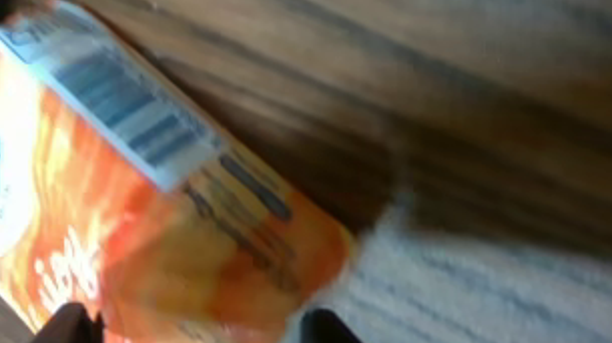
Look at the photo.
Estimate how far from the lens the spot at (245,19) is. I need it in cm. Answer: Roughly 10.5 cm
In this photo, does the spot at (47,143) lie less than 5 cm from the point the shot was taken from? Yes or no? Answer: No
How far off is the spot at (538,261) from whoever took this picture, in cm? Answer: Roughly 10.4 cm
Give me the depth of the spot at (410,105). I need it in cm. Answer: Roughly 10.1 cm
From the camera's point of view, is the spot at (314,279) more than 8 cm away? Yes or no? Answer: Yes
